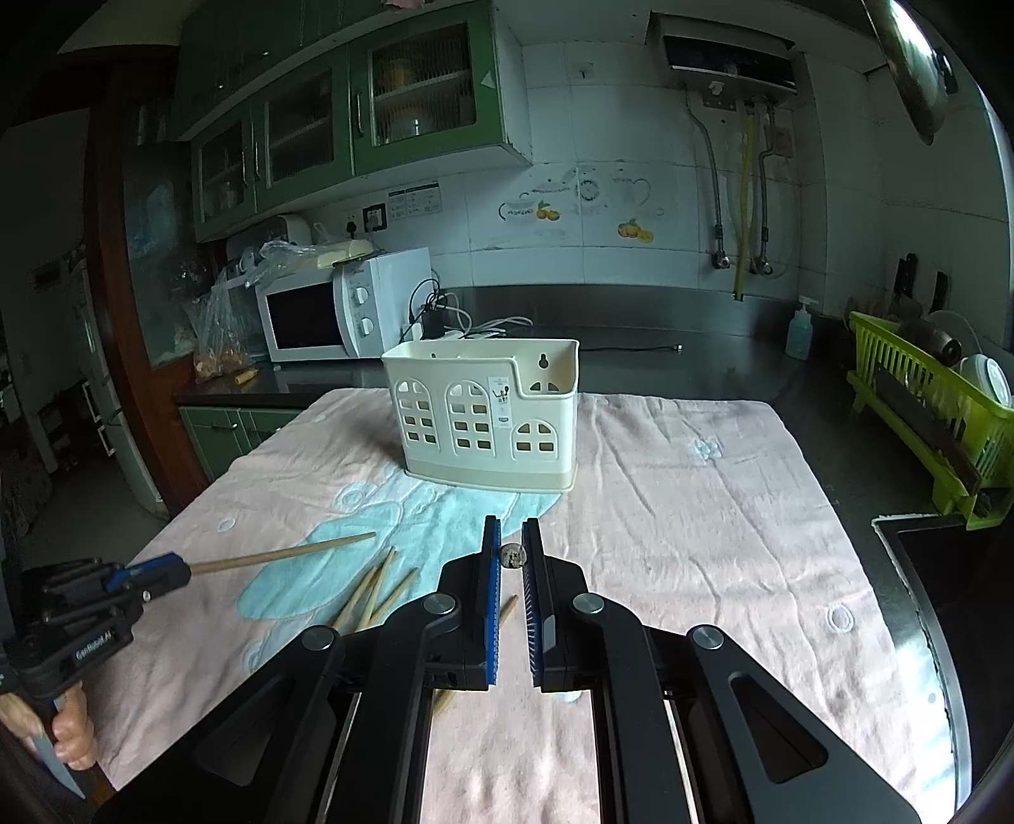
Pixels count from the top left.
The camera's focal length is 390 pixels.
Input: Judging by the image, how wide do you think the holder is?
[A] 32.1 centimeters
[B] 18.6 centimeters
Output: [B]
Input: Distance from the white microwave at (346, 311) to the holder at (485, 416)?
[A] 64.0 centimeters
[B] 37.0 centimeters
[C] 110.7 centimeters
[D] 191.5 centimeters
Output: [A]
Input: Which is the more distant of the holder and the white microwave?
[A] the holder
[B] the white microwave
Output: [B]
